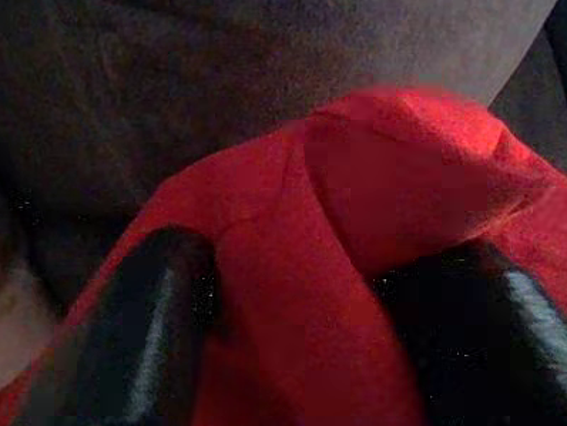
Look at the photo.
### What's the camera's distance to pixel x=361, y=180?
Approximately 3.2 in

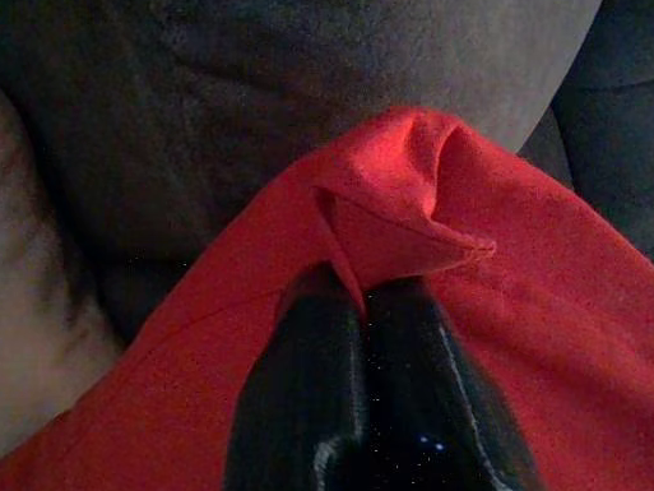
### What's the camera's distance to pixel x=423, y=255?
Approximately 3.0 in

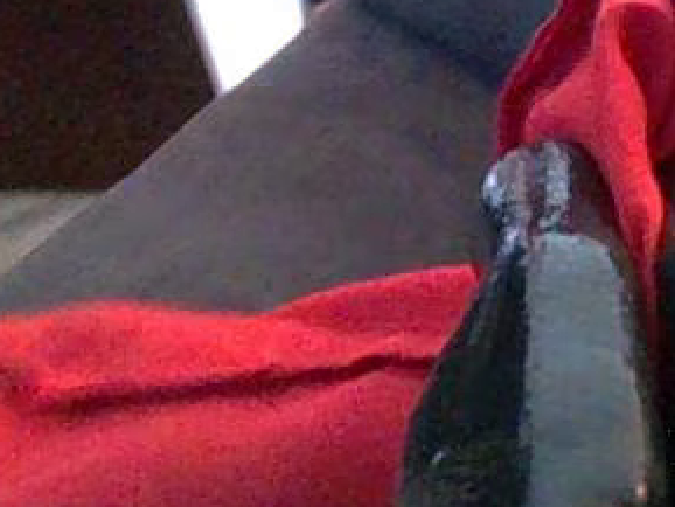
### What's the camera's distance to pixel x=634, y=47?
Approximately 3.5 in

